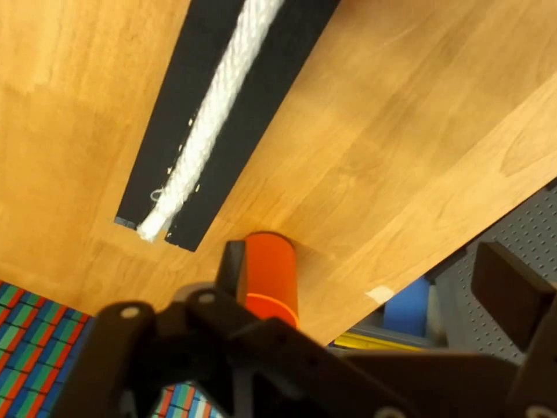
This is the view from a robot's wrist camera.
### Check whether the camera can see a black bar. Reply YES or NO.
YES.

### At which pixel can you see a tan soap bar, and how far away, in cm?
There isn't a tan soap bar in this view.

